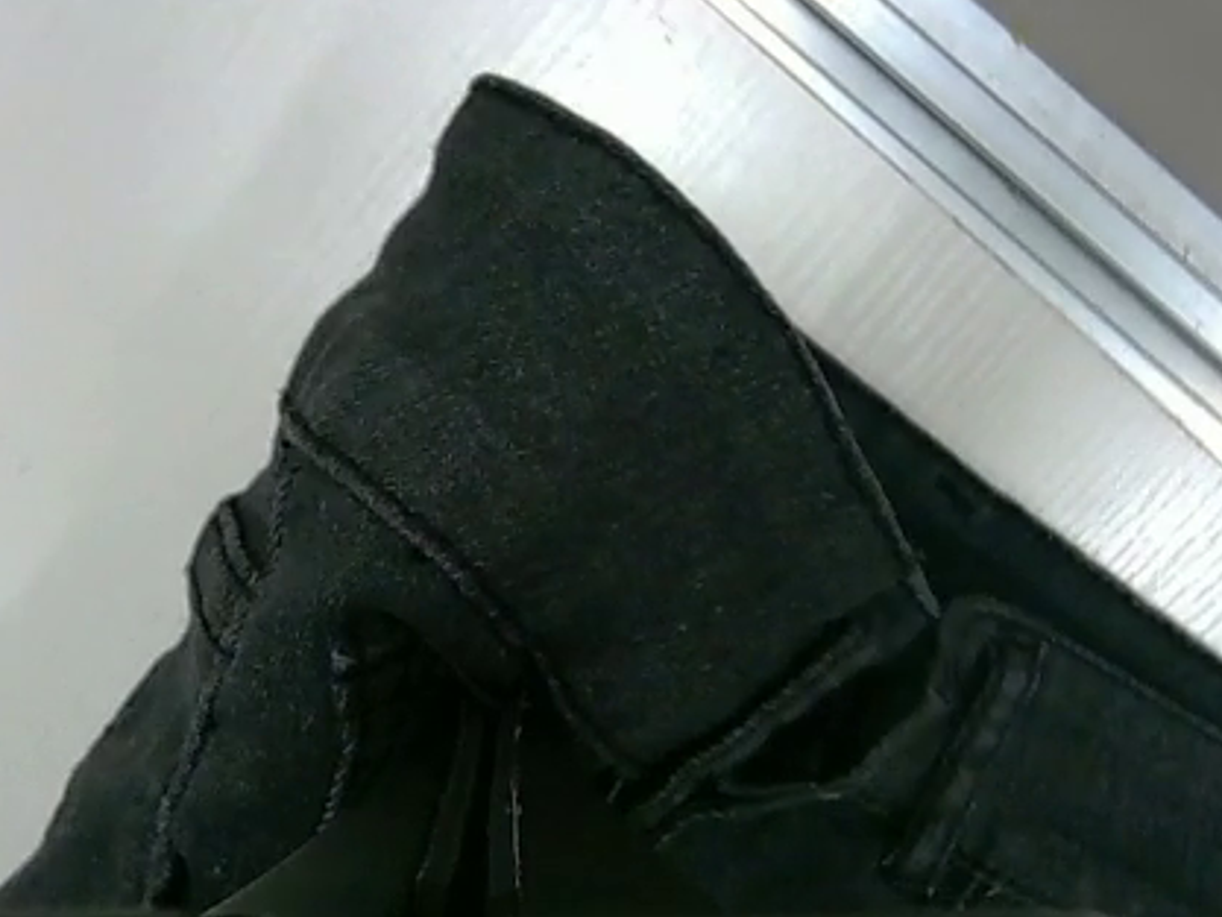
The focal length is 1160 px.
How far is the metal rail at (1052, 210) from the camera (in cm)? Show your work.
Actual span ≈ 3.5 cm
Opposite edges: (1007, 262), (1121, 133)
Apparent span = √((1121 − 1007)² + (262 − 133)²) = 172 px
Distance = focal length × actual span ÷ apparent span = 1160 × 3.5 ÷ 172 = 23.6 cm
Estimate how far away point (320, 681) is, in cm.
13.5
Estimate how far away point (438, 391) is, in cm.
13.3
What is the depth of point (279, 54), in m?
0.254
